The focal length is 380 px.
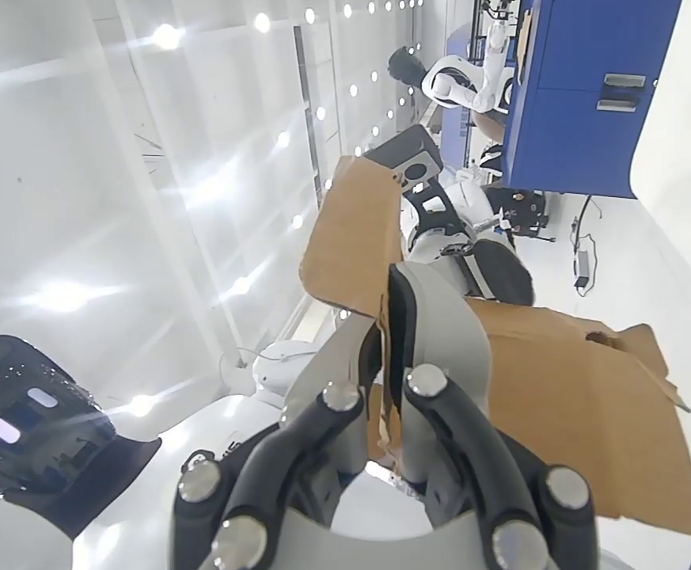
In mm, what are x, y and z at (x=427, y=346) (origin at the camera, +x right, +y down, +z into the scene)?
(22, 16, 97)

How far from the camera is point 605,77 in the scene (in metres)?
1.018

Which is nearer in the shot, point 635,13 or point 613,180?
point 635,13

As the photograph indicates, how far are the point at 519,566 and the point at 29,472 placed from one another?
57.7 centimetres

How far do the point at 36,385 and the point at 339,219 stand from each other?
0.535 m

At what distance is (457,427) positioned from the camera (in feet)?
0.245

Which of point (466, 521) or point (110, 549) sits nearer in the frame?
point (466, 521)

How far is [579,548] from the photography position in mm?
58

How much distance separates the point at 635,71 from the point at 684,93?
75.6 centimetres

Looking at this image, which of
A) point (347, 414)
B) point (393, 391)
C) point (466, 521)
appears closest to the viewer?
point (466, 521)

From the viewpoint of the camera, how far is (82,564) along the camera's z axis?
39.3 cm

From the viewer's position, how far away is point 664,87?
1.560 feet

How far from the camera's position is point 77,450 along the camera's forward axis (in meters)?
0.462

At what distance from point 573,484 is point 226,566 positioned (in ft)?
0.201

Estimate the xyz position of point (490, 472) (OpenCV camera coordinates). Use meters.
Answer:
(0.027, 0.034, 0.066)

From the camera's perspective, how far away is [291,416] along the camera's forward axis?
88 mm

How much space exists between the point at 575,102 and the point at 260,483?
4.535ft

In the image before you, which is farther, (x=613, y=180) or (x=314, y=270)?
(x=613, y=180)

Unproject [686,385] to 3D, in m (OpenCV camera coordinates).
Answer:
(1.257, 0.368, 1.277)

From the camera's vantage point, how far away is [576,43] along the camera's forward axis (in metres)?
1.012

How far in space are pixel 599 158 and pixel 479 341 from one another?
1.369 m

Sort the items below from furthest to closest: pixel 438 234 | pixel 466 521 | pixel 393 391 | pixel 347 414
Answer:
pixel 438 234
pixel 393 391
pixel 347 414
pixel 466 521

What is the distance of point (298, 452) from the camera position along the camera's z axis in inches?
2.97
